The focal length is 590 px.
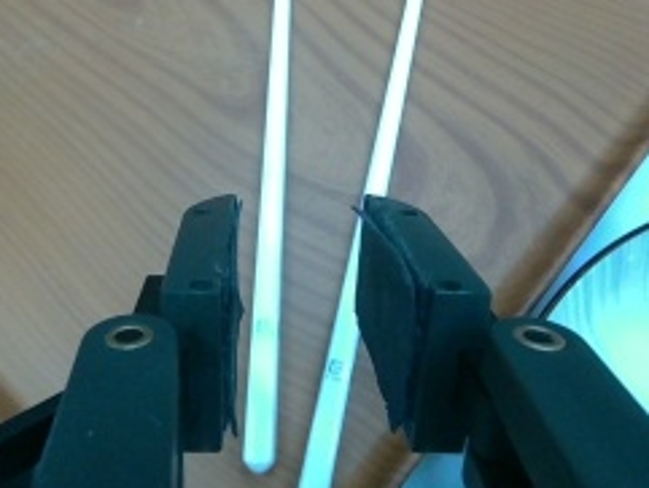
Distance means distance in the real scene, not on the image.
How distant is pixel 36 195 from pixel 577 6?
19.7 centimetres

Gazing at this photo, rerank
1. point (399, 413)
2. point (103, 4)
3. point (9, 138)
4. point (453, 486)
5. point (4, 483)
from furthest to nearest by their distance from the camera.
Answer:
point (103, 4)
point (9, 138)
point (453, 486)
point (399, 413)
point (4, 483)

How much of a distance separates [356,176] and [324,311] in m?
0.044

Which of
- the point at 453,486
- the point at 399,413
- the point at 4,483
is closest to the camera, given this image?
the point at 4,483

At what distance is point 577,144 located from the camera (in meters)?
0.193

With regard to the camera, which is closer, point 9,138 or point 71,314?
point 71,314

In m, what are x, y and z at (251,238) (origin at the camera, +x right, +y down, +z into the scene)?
(-0.022, -0.002, 0.169)

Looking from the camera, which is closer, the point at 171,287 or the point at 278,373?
the point at 171,287

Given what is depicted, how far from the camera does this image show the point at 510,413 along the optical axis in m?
0.067

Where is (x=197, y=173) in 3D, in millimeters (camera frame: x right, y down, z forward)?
(-39, -22, 177)

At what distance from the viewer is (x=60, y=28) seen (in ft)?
0.642

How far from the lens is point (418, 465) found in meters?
0.151

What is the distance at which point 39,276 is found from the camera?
0.521 ft

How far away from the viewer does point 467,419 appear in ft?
0.263

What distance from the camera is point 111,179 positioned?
0.173 metres

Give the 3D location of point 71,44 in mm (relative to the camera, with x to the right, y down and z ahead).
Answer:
(-89, -70, 193)

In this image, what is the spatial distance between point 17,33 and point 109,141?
60 millimetres

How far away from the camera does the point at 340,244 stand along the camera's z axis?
171mm

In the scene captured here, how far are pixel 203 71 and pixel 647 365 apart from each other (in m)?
0.154

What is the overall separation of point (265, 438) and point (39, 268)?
0.080 metres

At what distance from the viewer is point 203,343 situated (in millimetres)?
75

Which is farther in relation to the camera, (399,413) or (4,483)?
(399,413)

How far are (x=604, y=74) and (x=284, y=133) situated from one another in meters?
0.110
